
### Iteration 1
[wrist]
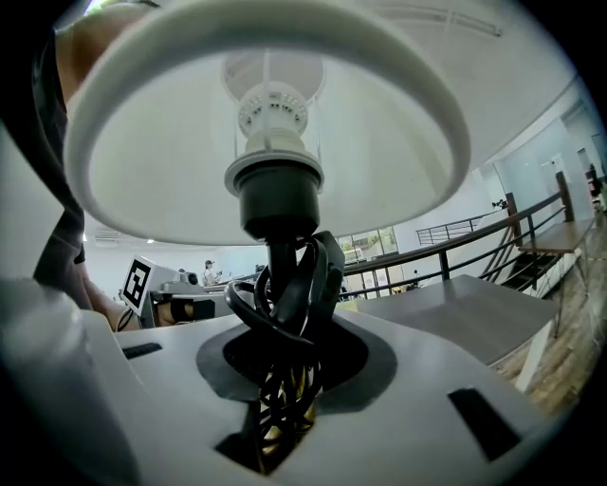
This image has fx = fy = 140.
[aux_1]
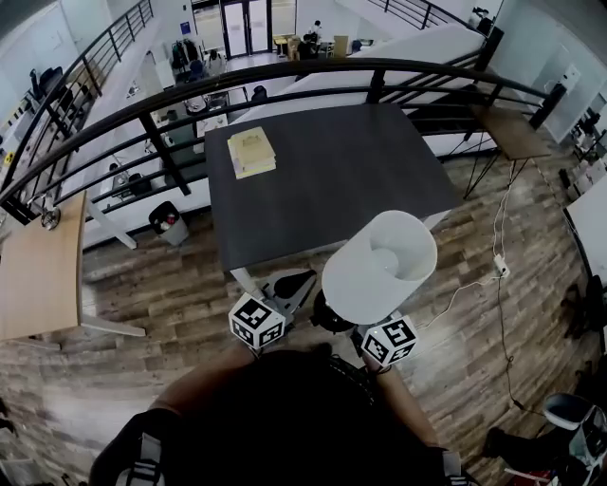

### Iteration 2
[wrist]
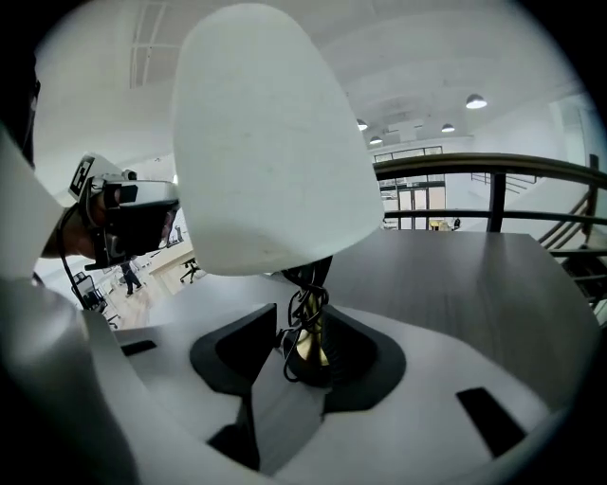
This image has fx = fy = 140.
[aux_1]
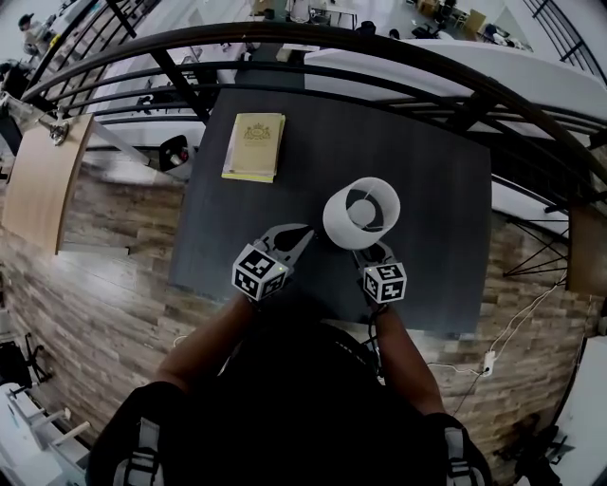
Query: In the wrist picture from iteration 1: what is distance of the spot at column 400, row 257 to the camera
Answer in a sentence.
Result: The distance between the camera and the spot at column 400, row 257 comes out to 102.9 cm.
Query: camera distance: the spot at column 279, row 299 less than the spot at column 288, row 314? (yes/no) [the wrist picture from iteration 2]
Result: No
